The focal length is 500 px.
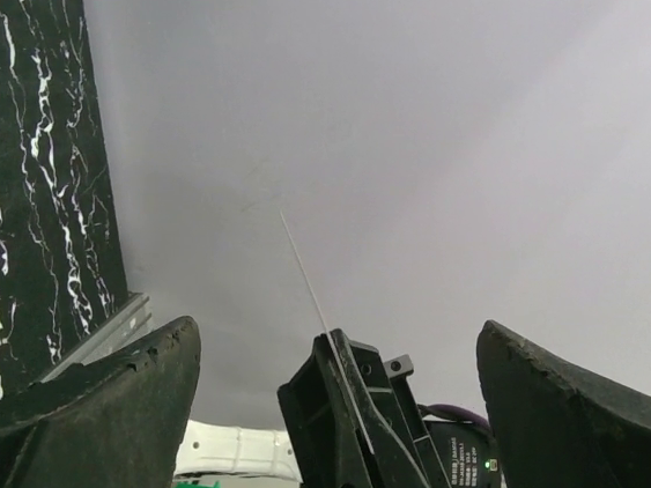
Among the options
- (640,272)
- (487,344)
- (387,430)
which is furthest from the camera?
(640,272)

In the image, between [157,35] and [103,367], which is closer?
[103,367]

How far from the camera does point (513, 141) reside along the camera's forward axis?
640 mm

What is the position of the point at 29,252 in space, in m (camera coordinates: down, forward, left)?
(0.010, 0.545, 0.317)

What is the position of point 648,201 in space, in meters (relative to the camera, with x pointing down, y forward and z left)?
(-0.055, 0.629, -0.419)

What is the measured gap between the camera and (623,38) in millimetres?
579

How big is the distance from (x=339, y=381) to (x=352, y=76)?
0.522 metres

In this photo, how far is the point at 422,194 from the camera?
26.97 inches

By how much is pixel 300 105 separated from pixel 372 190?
15.0 centimetres

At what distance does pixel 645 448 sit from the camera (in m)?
0.060

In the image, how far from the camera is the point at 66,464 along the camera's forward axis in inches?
2.95

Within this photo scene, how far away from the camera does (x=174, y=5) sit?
2.157 ft

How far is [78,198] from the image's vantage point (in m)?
0.629

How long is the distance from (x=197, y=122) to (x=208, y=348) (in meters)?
0.361

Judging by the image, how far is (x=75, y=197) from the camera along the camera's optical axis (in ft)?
2.052

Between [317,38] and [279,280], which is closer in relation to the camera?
[317,38]

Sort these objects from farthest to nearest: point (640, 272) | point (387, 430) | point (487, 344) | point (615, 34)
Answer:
point (640, 272), point (615, 34), point (387, 430), point (487, 344)

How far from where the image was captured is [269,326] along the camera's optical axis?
79.1 cm

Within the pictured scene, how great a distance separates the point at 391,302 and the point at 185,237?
323 mm

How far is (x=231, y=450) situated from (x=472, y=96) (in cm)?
51.6

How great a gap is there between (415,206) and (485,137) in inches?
5.06

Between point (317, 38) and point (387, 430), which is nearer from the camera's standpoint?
point (387, 430)

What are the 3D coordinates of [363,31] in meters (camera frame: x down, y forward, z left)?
(-0.269, 0.636, -0.049)
